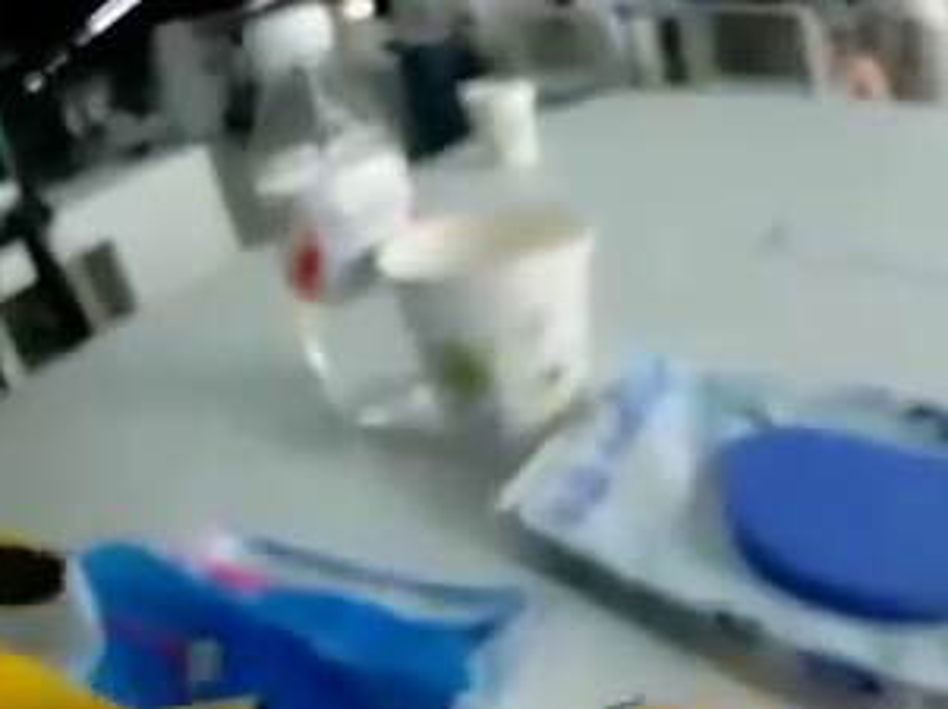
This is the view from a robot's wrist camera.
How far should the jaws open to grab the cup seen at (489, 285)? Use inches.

2.3in

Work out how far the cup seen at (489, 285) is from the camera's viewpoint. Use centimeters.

20.1cm

